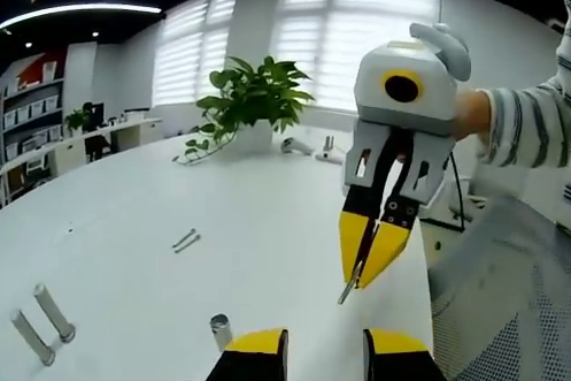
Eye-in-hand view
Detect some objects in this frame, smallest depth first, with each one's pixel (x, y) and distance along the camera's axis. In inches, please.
1. metal cylinder: [220, 324]; 5.5 in
2. green potted plant: [265, 99]; 27.4 in

